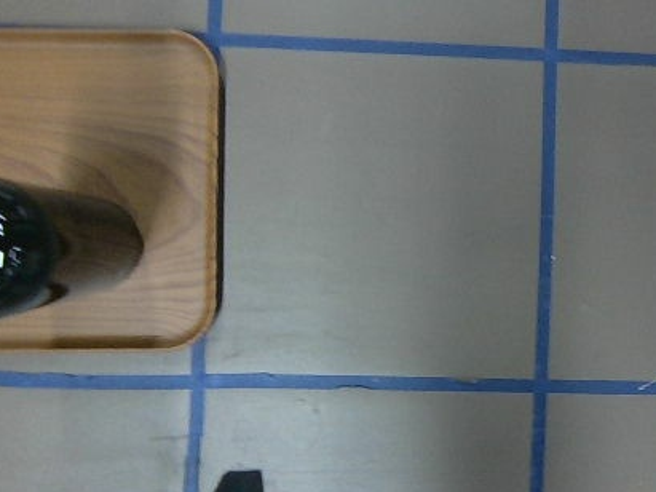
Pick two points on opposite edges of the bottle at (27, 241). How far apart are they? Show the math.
Real span ≈ 6.3 cm
Opposite edges: (27, 187), (27, 309)
Apparent span = 309 - 187 = 122 px
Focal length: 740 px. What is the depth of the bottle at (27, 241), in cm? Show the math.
Depth = focal length · real span / apparent span = 740 · 6.3 / 122 = 38.2 cm
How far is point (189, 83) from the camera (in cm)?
51.8
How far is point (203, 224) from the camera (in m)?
0.516
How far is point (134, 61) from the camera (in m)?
0.516
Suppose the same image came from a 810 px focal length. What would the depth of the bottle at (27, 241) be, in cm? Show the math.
Depth = focal length · real span / apparent span = 810 · 6.3 / 122 = 41.8 cm
